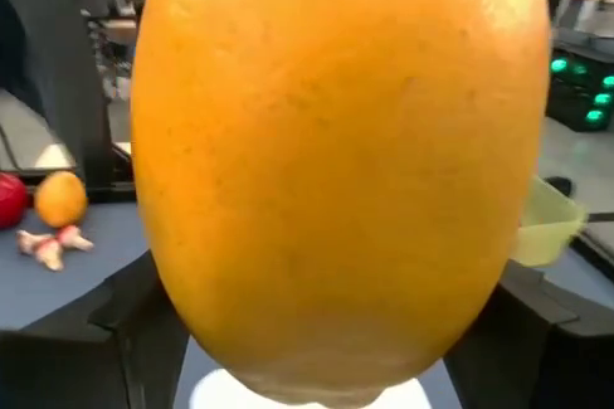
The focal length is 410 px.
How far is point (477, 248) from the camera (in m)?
0.062
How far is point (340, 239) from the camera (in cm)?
6.0
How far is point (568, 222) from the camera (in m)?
0.442
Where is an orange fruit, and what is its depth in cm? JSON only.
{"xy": [339, 95], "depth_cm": 5.4}
